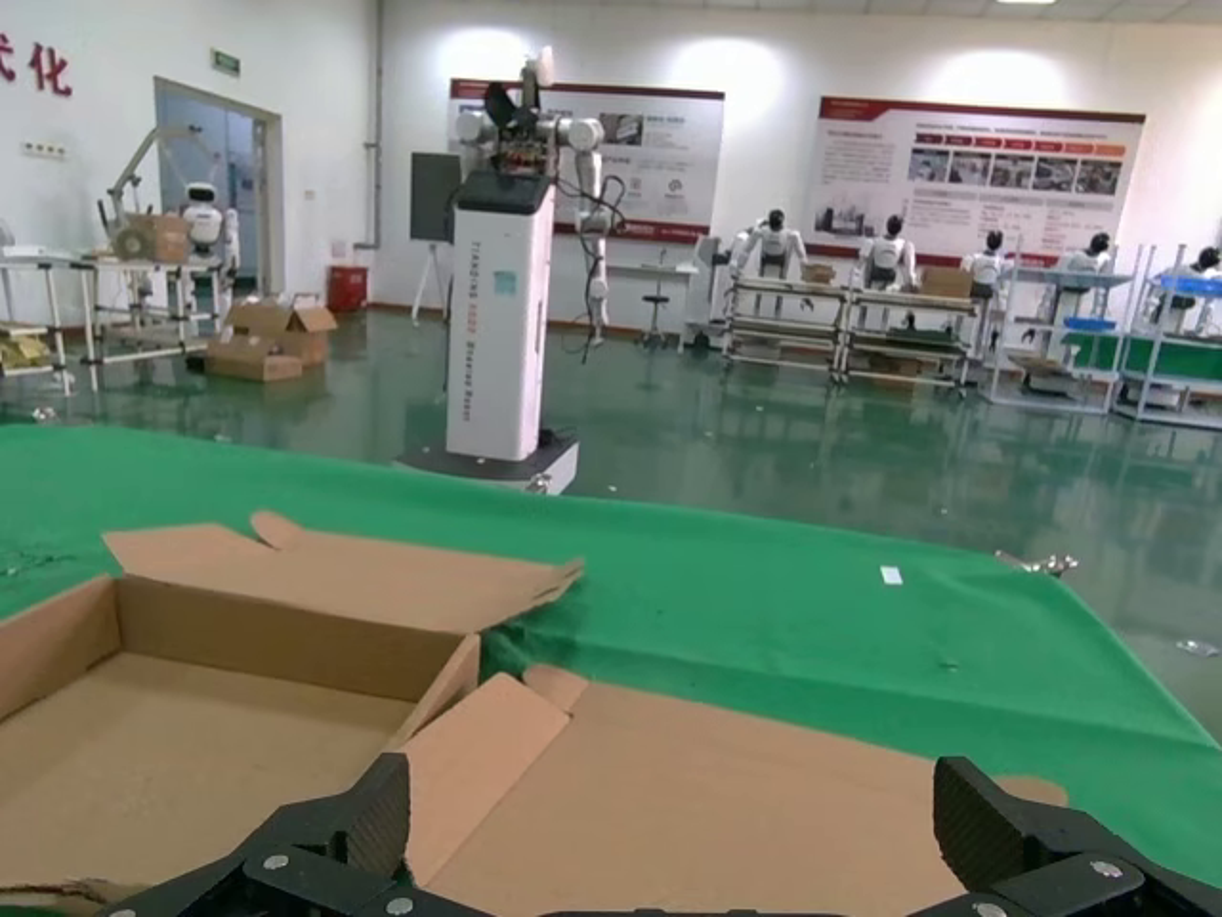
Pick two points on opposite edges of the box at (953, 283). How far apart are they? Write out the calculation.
Real span ≈ 34.8 cm
Endpoints: (923, 280), (970, 285)
Span in pixels = √((970 − 923)² + (285 − 280)²) = 47 px
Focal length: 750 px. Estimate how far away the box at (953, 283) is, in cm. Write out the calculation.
Distance = focal length × real span / span in pixels = 750 × 34.8 / 47 = 555.3 cm
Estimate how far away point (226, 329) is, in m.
4.932
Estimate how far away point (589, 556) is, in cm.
69.3
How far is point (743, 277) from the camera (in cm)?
605.8
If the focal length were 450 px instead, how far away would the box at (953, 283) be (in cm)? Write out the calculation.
Distance = focal length × real span / span in pixels = 450 × 34.8 / 47 = 333.2 cm
